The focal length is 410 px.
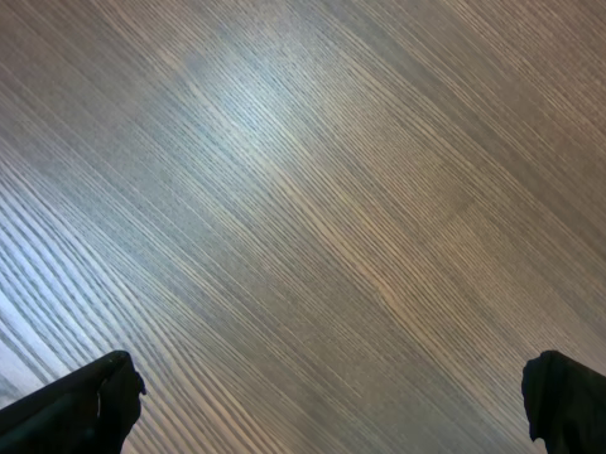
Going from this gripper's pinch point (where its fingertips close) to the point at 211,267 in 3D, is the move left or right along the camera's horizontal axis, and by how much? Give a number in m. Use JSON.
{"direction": "left", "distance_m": 0.072}

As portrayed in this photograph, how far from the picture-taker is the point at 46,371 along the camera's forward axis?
0.304m

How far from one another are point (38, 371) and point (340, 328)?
215 mm

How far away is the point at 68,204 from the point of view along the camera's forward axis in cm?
30.5

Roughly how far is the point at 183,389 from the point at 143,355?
0.037 m

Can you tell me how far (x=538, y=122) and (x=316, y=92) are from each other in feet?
0.538

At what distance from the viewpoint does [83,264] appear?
0.995ft

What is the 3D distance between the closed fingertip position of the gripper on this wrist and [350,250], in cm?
20.0

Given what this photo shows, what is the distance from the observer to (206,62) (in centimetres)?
30.1

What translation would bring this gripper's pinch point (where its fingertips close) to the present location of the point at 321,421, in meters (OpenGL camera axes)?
(0.006, -0.105, -0.197)

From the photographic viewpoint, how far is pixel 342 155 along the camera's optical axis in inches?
11.56

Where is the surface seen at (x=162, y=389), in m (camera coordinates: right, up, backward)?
(-0.099, -0.115, -0.299)

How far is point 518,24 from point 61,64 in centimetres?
33.3

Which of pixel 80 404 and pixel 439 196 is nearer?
pixel 80 404

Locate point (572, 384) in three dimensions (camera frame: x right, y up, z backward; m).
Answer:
(0.054, -0.032, -0.077)

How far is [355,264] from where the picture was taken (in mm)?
292

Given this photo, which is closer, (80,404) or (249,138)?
(80,404)

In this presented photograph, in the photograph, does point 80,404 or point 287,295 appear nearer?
point 80,404

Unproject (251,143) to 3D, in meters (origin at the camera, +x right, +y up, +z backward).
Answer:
(-0.036, 0.060, -0.298)

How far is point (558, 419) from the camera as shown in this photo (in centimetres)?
8.2

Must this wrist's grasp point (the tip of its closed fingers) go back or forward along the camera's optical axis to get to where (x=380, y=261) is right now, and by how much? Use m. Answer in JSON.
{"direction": "forward", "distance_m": 0.196}

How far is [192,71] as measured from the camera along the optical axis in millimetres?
301

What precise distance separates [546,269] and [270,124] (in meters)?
0.226

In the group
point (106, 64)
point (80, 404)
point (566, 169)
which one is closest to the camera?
point (80, 404)

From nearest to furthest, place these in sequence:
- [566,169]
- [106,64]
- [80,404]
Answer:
[80,404] → [566,169] → [106,64]

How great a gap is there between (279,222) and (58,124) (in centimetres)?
17.2

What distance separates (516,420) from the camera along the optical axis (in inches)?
11.12
